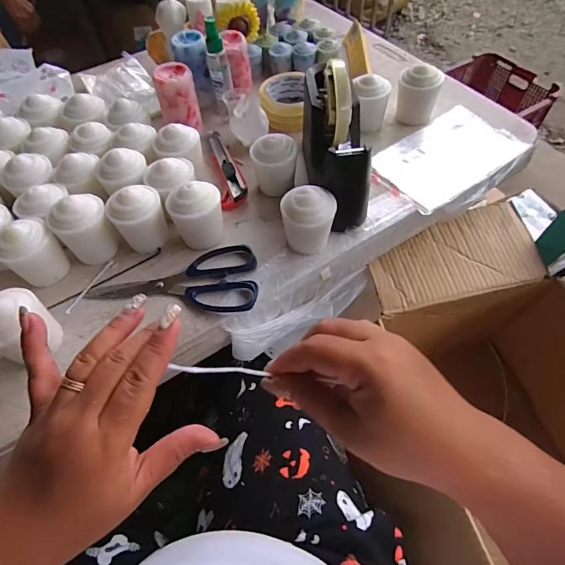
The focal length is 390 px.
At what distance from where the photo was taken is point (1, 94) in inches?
21.62

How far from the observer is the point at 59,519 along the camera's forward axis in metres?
0.20

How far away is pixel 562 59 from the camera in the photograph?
2.03m

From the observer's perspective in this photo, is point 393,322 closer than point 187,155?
No

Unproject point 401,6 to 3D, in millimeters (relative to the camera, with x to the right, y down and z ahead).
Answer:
(726, -1681, 2346)

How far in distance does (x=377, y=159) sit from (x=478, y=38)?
2339 millimetres

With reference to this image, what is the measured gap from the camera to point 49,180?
46.5 cm

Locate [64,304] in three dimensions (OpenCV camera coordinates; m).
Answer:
(-0.233, 0.024, 0.411)

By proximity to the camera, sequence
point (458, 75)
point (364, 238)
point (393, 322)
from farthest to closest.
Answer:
point (458, 75) → point (393, 322) → point (364, 238)

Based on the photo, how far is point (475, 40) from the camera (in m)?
2.23

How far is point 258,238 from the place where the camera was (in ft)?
1.49

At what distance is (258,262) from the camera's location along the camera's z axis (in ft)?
1.41

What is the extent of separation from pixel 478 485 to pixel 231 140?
0.51 metres

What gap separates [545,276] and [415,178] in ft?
0.81

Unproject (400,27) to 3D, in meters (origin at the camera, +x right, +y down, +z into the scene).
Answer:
(0.708, -1.530, 2.314)

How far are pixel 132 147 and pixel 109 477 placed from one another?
0.39m

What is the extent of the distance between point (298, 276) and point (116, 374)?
0.24m

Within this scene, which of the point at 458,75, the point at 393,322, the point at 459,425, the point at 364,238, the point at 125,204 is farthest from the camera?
the point at 458,75

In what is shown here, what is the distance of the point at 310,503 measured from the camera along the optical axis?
388 mm

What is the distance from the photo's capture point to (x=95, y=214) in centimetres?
40.7

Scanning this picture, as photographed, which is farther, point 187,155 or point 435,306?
point 435,306

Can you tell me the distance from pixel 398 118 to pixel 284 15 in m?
0.30

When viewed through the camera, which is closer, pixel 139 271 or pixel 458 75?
pixel 139 271
